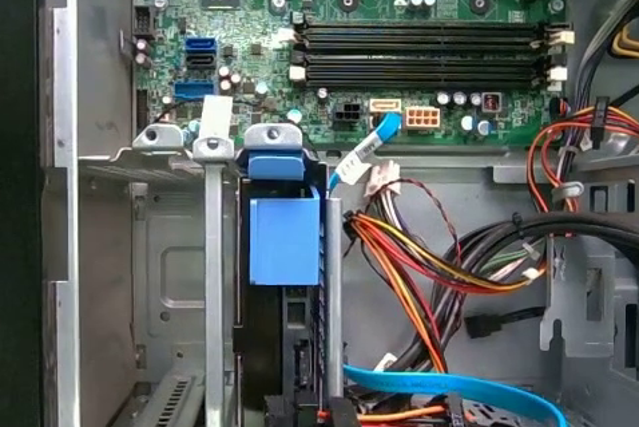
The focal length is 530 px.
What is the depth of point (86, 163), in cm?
16.6
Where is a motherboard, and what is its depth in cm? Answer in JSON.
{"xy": [325, 8], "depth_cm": 29.4}
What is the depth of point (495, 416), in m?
0.285
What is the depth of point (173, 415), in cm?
24.3
